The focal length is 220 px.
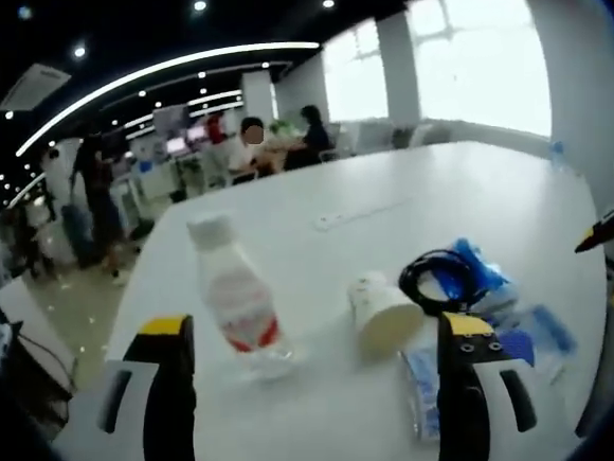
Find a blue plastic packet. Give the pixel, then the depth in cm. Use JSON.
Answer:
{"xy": [482, 281], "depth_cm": 22.7}

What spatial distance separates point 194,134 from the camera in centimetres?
456.5

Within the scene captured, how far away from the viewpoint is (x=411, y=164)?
89.0cm

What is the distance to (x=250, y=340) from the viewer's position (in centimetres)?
15.4

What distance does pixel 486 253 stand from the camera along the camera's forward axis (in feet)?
0.971

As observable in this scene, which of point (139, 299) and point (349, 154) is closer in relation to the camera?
point (139, 299)

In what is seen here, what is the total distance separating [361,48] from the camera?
2775 millimetres

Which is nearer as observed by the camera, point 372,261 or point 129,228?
point 372,261

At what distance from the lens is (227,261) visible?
144mm

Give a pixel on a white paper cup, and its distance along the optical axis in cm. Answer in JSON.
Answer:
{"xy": [381, 312], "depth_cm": 17.8}

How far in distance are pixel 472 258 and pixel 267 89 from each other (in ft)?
20.040

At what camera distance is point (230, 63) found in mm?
3795

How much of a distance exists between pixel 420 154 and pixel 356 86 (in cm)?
305.3

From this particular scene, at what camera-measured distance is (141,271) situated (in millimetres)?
407

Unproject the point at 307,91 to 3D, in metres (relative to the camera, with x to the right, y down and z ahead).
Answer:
(-0.010, -3.315, 4.665)

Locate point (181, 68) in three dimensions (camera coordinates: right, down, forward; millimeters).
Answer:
(-2644, -3305, 3203)

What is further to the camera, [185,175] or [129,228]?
[185,175]

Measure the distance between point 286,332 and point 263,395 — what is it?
0.087 m

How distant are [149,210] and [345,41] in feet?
15.375
